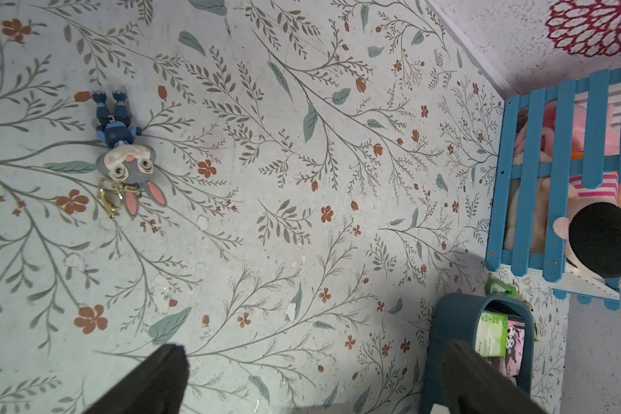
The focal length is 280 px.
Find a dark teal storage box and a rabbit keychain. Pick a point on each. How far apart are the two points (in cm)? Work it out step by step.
Dark teal storage box: pixel (458, 309), depth ~ 36.5 cm
Rabbit keychain: pixel (125, 166), depth ~ 18.7 cm
Gap in the image plane ~ 34.2 cm
Depth gap = 36.5 - 18.7 = 17.8 cm
Total distance = sqrt(gap in the image plane**2 + depth gap**2) = sqrt(34.2**2 + 17.8**2) = 38.6 cm
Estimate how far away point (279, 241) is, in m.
0.279
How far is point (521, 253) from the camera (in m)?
0.438
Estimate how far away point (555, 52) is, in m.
0.484
